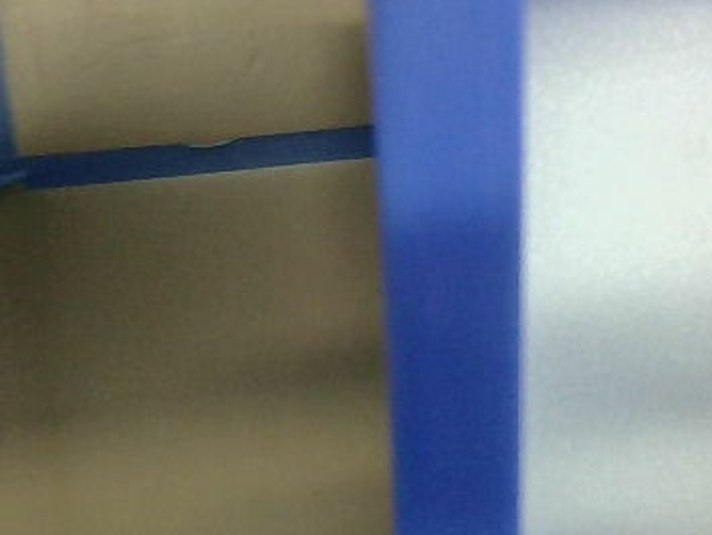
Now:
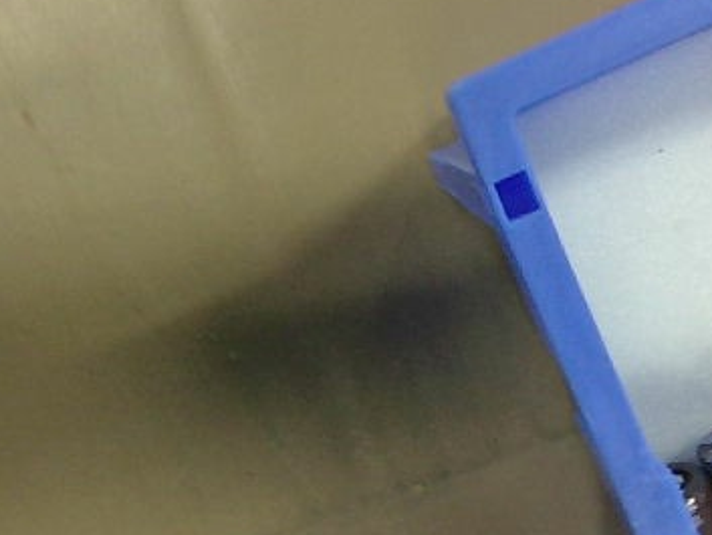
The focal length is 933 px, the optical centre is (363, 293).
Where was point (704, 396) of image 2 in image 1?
out of view
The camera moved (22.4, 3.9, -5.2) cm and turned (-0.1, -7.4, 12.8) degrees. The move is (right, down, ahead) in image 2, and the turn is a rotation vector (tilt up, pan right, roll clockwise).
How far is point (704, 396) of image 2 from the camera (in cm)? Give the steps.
Match in image 1: out of view, so can't triangulate
Depth by eye ~ 36.4 cm
